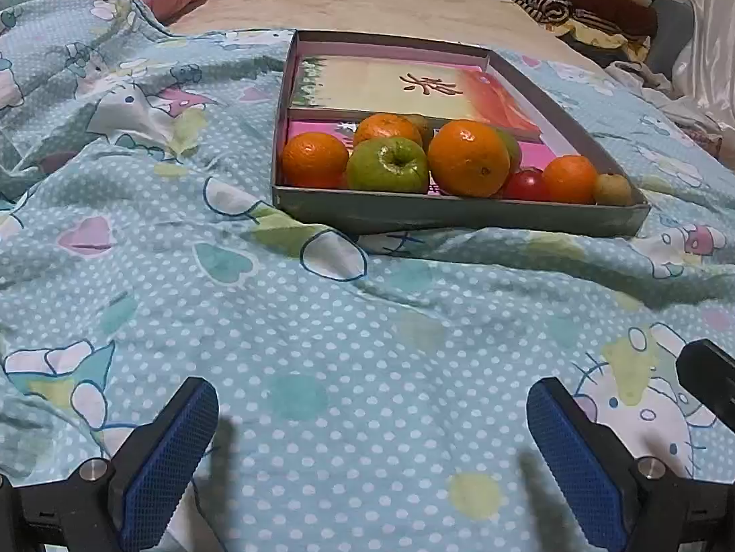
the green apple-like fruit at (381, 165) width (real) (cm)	4
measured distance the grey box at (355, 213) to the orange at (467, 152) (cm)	6
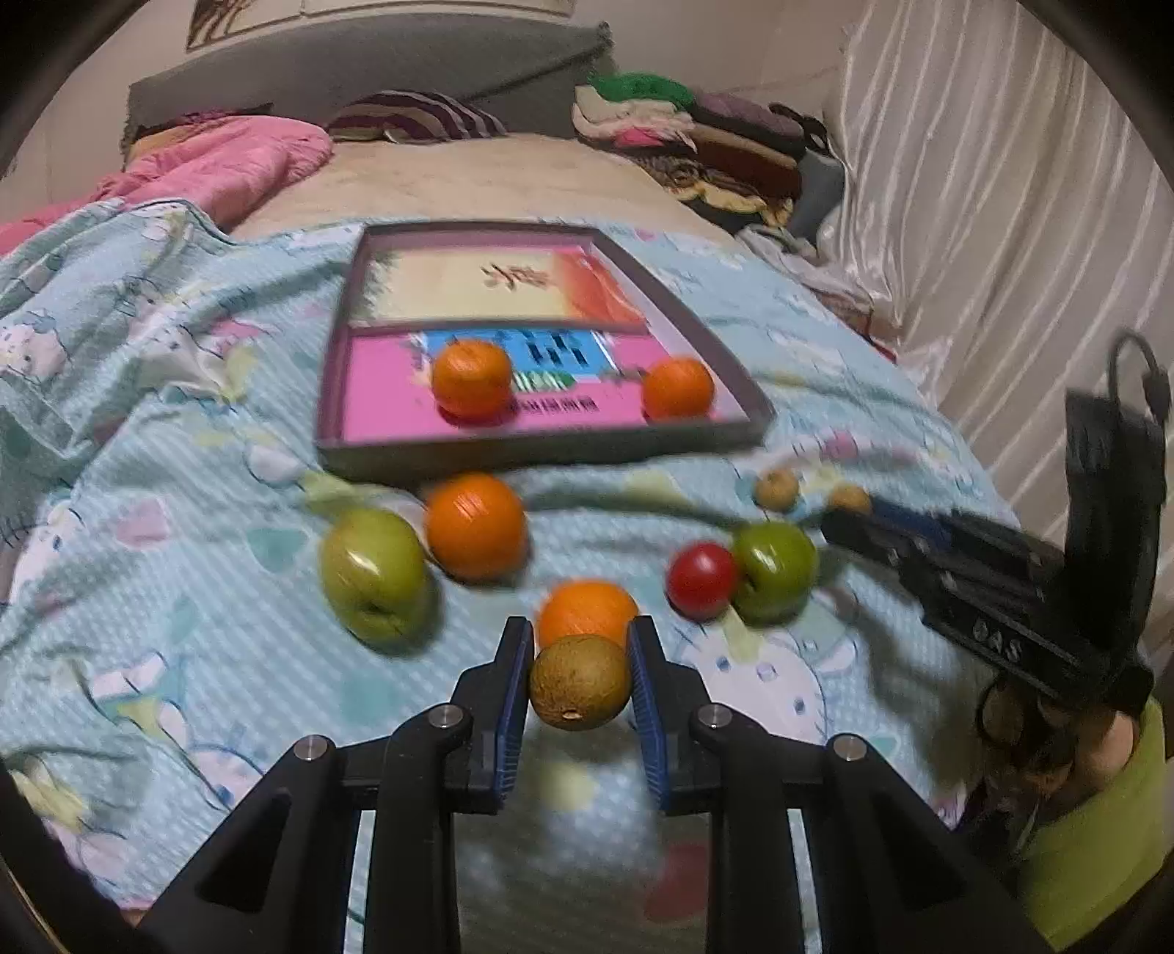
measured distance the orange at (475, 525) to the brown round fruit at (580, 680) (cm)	7
